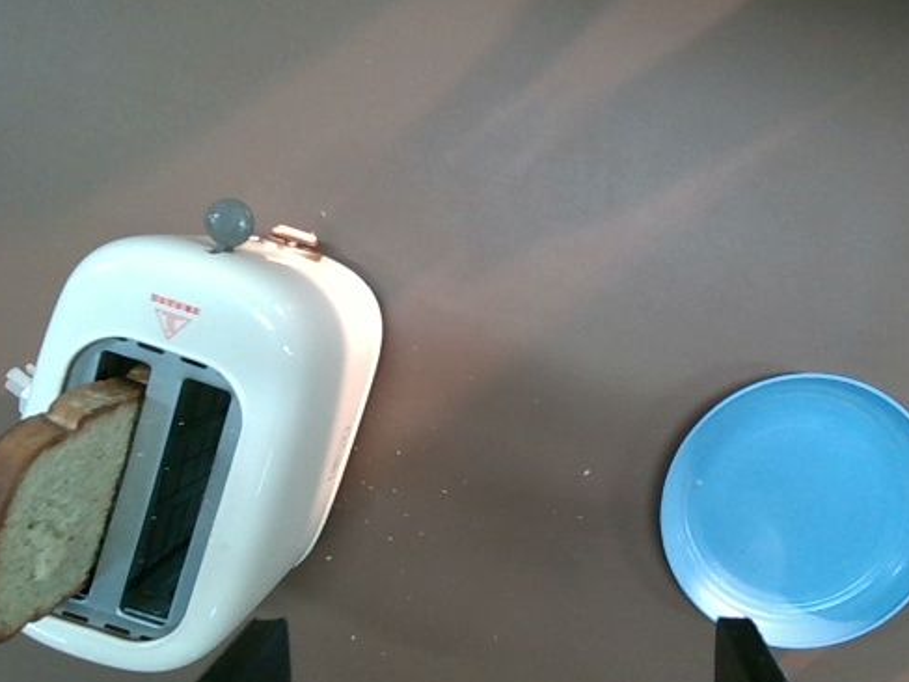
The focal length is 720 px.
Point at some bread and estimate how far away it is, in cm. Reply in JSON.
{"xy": [32, 511], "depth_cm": 30.1}
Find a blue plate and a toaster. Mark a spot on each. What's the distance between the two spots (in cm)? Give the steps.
Blue plate: at (801, 505), depth ≈ 52.2 cm
Toaster: at (252, 334), depth ≈ 34.5 cm
Difference across the image ≈ 34.6 cm
Depth difference = 52.2 − 34.5 = 17.7 cm
Straight-line distance = √(difference across the image² + depth difference²) = √(34.6² + 17.7²) = 38.9 cm
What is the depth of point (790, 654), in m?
0.54
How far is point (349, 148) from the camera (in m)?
0.49
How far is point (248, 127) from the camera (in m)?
0.49
